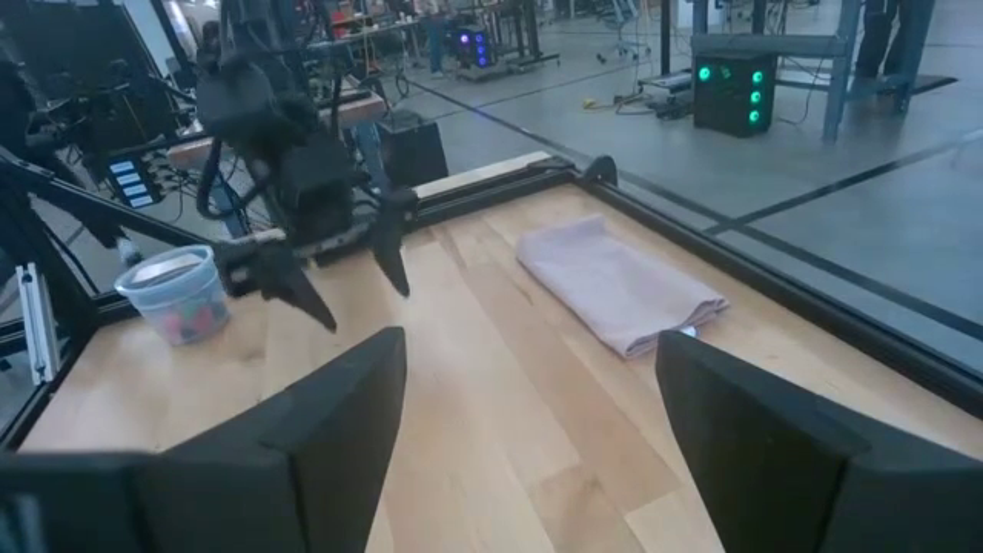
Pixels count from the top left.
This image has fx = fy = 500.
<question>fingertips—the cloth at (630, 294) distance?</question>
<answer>0.402 metres in a straight line.</answer>
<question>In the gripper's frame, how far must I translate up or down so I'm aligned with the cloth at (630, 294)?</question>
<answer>You'd move 0.136 metres down.</answer>
